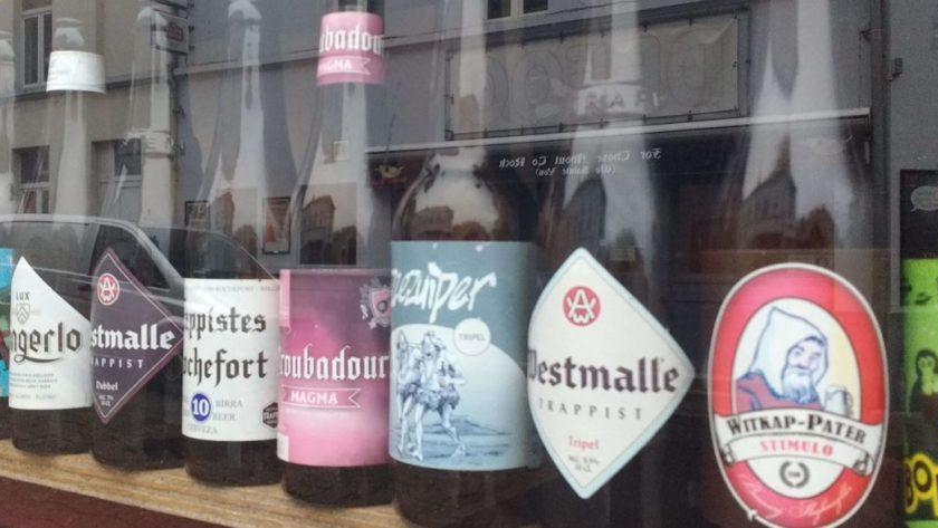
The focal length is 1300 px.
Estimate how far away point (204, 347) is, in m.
0.585
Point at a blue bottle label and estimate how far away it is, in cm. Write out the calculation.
Position in the image: (460, 354)
Opposite edges: (460, 242), (462, 469)
Size in pixels = sqrt((462 - 460)^2 + (469 - 242)^2) = 227 px
Actual size ≈ 9.0 cm
Distance = focal length * actual size / size in pixels = 1300 * 9.0 / 227 = 51.5 cm
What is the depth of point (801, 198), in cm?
49.3
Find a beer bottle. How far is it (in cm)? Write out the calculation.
Position in the image: (44, 269)
Opposite edges: (44, 450), (75, 21)
Size in pixels = sqrt((75 - 44)^2 + (450 - 21)^2) = 430 px
Actual size ≈ 22.1 cm
Distance = focal length * actual size / size in pixels = 1300 * 22.1 / 430 = 66.8 cm
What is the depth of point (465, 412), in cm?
51.5
